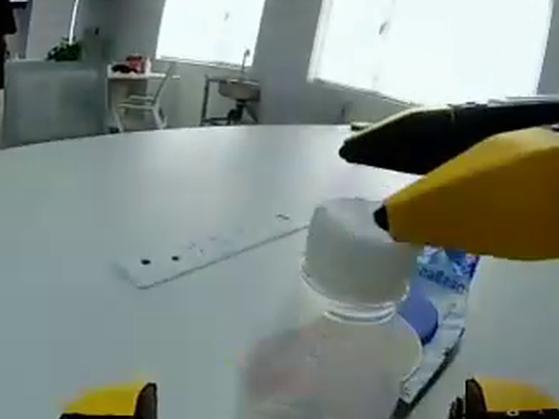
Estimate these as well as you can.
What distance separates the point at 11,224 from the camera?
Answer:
37.7 cm
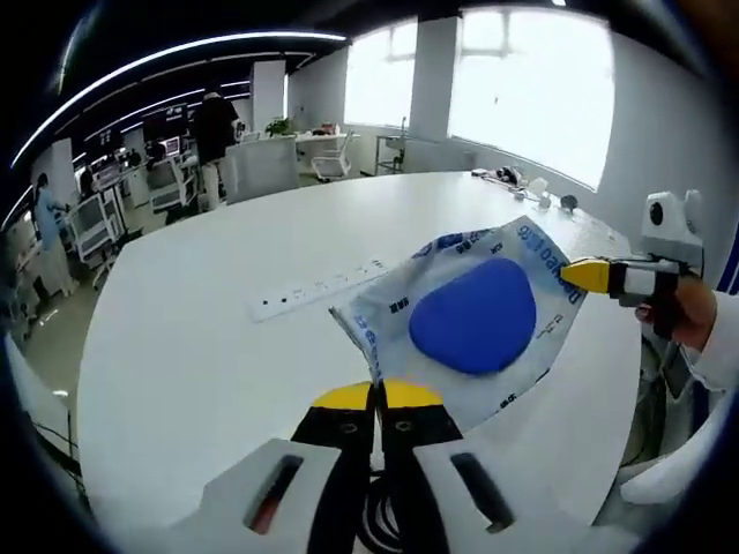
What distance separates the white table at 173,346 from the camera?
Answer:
27.3 cm
